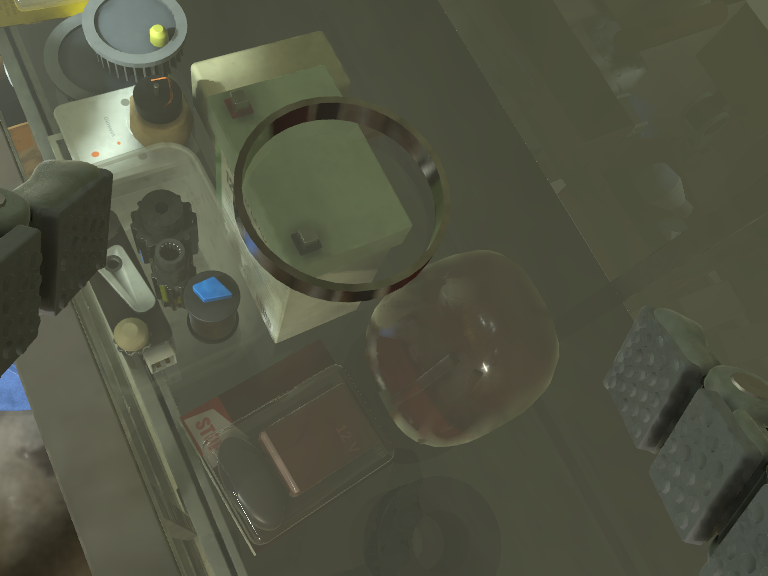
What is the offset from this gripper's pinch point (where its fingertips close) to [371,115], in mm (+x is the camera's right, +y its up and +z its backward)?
(-4, 71, -135)

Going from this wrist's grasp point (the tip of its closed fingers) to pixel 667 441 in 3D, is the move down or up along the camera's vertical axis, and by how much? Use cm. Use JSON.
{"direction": "down", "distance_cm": 3.0}

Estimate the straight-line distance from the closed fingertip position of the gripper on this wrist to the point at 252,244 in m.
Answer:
0.113

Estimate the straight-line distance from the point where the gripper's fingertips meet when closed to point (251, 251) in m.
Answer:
0.119

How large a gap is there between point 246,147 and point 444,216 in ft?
0.269

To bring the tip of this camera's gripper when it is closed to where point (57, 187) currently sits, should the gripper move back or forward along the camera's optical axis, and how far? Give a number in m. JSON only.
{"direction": "back", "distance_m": 0.027}

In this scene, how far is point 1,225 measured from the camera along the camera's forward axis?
0.357ft

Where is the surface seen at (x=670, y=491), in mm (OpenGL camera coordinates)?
(53, -38, -126)

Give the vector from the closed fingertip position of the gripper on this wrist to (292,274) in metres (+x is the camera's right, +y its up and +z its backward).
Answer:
(-0.032, 0.004, -0.098)

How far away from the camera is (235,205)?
0.253 meters

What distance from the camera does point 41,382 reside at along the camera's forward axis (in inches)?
8.94

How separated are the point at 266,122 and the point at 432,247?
0.270 ft

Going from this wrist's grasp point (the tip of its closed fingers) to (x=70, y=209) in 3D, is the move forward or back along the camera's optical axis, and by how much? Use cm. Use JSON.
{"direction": "back", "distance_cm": 2.9}

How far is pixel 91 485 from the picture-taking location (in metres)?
0.219

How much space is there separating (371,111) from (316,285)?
83 mm

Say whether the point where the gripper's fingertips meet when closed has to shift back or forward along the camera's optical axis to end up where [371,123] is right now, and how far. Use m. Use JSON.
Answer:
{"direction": "forward", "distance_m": 0.139}

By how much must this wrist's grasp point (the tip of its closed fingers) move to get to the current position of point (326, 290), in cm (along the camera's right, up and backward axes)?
(-2.0, -0.2, -10.0)

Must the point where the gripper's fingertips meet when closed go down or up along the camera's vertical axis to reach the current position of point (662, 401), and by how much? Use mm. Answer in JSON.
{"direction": "down", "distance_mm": 24}

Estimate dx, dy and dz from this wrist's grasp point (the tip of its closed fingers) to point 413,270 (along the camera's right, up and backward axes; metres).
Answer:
(0.013, 0.006, -0.109)

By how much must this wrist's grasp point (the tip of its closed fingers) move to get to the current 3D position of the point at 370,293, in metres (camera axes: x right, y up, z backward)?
(-0.004, -0.003, -0.106)
